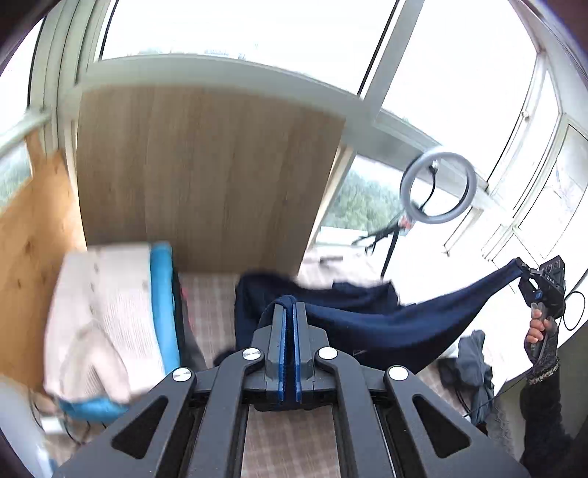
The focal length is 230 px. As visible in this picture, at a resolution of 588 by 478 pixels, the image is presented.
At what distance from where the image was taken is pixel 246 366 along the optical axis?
0.07 metres

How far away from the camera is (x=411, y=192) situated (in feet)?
1.89

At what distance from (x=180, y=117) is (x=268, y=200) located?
0.820 feet

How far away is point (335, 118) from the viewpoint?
39.4 cm

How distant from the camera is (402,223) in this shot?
661 millimetres

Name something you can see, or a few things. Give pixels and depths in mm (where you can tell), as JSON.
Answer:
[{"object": "pink plaid blanket", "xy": [210, 309], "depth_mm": 440}, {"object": "wooden board", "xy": [206, 173], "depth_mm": 397}, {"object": "navy garment", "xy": [386, 324]}]

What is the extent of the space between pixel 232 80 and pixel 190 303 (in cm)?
44.9

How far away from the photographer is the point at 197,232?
0.46 m

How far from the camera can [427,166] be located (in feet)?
1.64

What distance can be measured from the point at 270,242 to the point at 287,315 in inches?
16.52

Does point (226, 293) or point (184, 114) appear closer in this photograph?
point (184, 114)

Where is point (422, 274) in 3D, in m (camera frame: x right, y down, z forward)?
(0.520, 0.102, 0.790)

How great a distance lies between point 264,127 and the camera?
376 mm

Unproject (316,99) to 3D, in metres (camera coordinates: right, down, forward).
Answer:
(0.050, -0.293, 0.374)

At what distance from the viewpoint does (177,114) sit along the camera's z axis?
32.1 centimetres

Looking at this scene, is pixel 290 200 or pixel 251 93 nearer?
pixel 251 93

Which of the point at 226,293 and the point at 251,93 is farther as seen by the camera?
the point at 226,293

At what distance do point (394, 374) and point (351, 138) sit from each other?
0.49m
